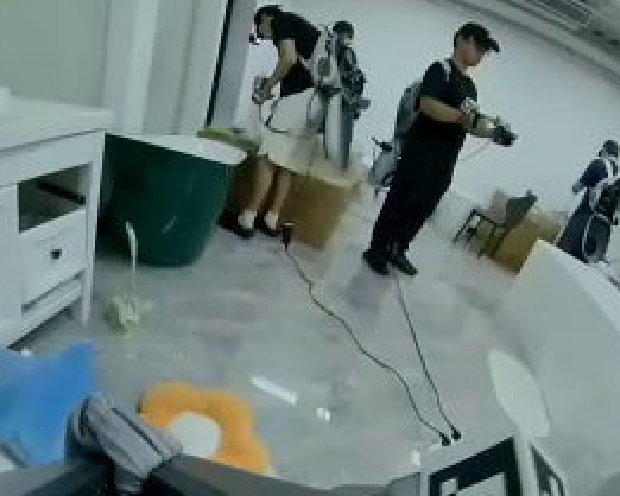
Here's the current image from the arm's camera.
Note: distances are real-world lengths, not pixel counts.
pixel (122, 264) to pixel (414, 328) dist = 5.1 feet
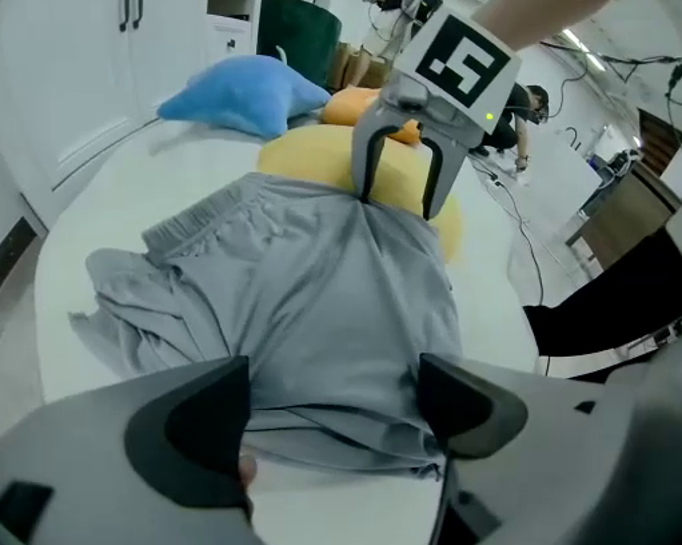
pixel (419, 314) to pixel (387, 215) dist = 0.4 feet
